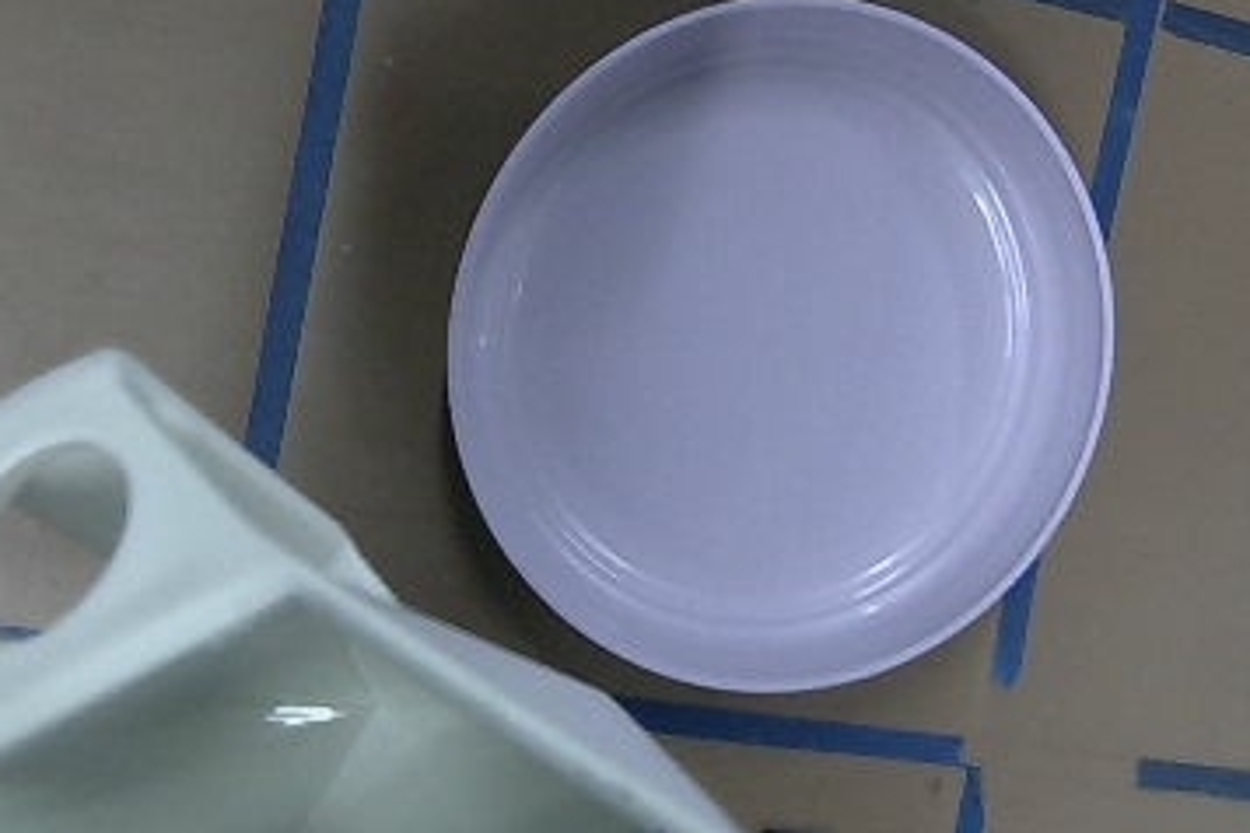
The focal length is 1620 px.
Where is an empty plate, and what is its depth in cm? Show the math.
Pixel: (786, 341)
Edges: (449, 343), (1115, 343)
Apparent size = 1115 − 449 = 666 px
Physical size ≈ 19.8 cm
Depth = focal length × physical size / apparent size = 1620 × 19.8 / 666 = 48.2 cm
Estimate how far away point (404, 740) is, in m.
0.22
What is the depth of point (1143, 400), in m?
0.52
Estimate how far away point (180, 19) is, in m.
0.43
